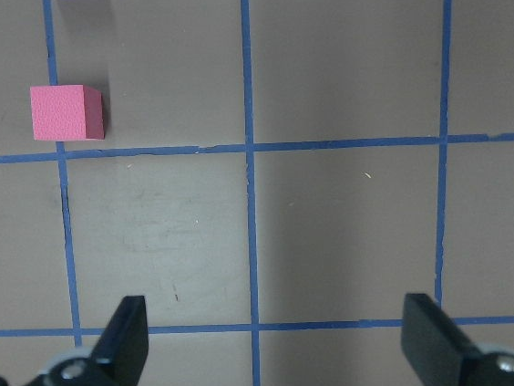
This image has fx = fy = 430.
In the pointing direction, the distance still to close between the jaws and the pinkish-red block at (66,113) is 12.9 in.
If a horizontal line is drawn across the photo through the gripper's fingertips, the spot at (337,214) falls above it.
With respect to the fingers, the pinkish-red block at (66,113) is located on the left.
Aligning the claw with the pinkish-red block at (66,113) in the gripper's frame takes 8.5 in to the left and 2.6 in up.
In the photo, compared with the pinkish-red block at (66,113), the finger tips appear lower.
